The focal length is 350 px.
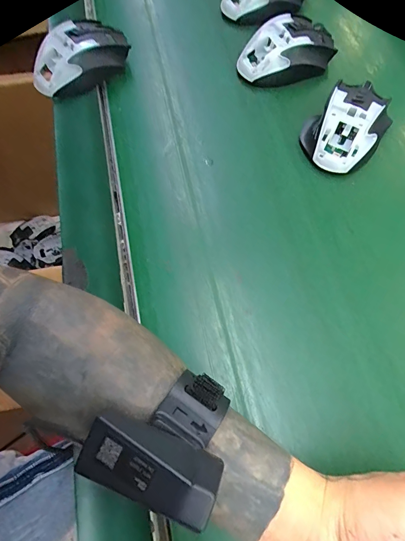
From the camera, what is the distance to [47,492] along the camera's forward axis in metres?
0.348

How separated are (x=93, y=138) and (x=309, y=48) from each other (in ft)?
0.878

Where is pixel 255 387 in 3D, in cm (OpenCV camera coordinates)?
(4.2, 9.3, 27.5)

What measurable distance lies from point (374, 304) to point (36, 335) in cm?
26.7

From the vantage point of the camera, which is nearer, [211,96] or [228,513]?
[228,513]

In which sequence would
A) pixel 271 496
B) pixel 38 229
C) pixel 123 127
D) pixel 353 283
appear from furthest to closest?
pixel 38 229, pixel 123 127, pixel 353 283, pixel 271 496

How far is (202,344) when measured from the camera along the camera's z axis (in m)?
0.286

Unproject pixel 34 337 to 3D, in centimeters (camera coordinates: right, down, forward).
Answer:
(-10.0, 4.0, 20.5)

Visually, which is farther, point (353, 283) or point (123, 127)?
point (123, 127)

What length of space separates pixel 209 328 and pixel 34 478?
24.7 cm

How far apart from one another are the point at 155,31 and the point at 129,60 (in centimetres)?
6.7

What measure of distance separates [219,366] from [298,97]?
319 millimetres

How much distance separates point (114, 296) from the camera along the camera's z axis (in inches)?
11.85

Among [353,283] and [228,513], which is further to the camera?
[353,283]

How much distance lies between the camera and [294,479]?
19.6 centimetres

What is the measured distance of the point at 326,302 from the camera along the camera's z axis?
305 millimetres

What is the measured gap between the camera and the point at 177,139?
37.5 centimetres

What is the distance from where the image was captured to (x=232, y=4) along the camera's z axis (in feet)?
1.435

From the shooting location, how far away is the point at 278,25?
39.2 centimetres

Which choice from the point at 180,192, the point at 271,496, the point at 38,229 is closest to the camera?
the point at 271,496

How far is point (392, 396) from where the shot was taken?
0.901 ft

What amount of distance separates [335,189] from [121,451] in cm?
30.2

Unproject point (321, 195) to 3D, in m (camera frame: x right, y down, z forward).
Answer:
(0.120, -0.075, 0.347)
